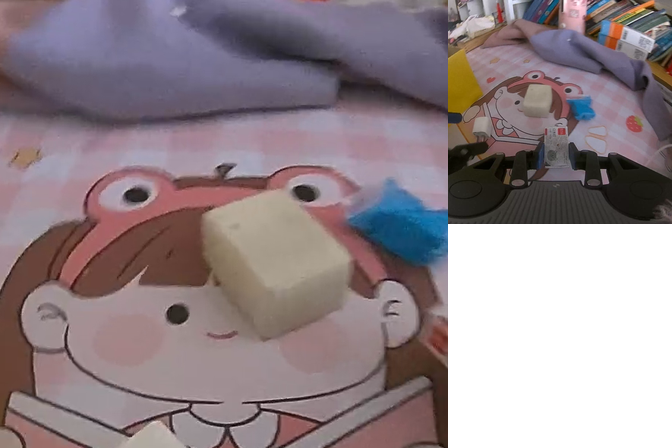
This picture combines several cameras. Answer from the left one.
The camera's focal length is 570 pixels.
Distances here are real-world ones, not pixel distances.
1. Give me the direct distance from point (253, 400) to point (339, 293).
From point (253, 400) to point (339, 293) it is 5.8 centimetres.
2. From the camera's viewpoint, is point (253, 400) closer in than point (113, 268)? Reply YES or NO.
YES.
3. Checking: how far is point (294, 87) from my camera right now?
The distance between the camera and point (294, 87) comes out to 34.6 centimetres.
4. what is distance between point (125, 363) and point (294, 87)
The segment joining point (125, 363) and point (294, 87) has a length of 21.1 centimetres.
